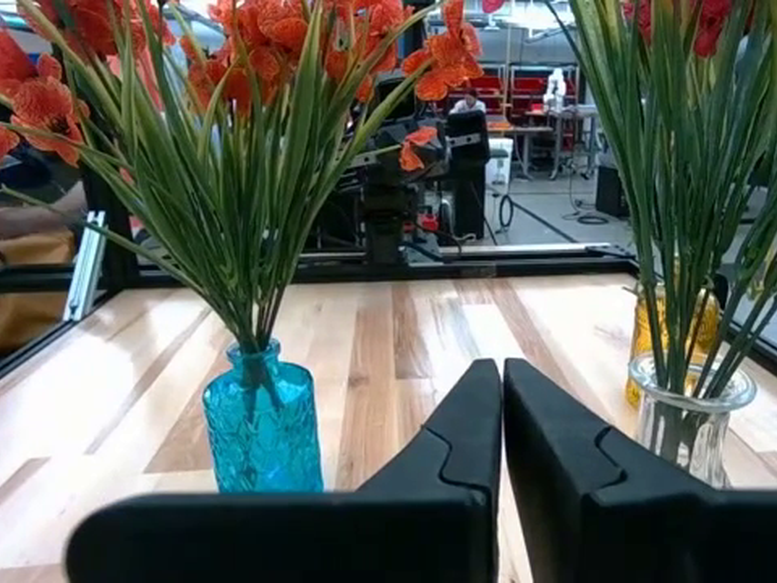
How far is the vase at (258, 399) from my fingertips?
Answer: I estimate 8.7 in.
